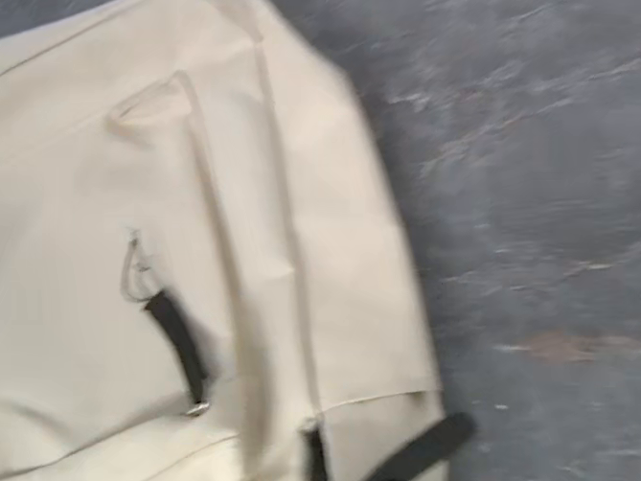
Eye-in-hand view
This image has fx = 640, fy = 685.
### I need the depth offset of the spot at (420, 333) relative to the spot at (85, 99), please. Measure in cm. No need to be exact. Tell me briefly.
Something like -8 cm.

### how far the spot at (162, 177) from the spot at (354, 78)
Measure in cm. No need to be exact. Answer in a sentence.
That's roughly 11 cm.

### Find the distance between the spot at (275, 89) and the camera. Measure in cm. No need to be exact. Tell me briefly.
Depth: 29 cm.

